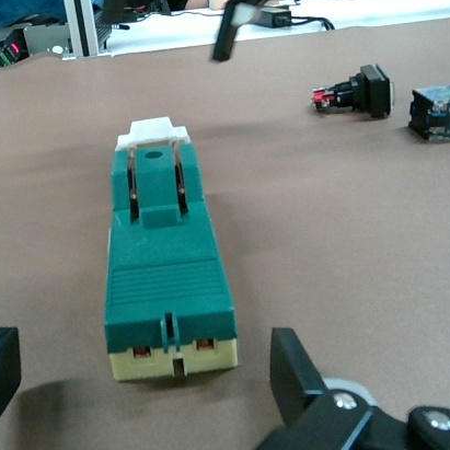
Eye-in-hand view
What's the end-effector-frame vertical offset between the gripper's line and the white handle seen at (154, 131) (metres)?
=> up by 0.088
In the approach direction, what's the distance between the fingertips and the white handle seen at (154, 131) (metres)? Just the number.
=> 0.072
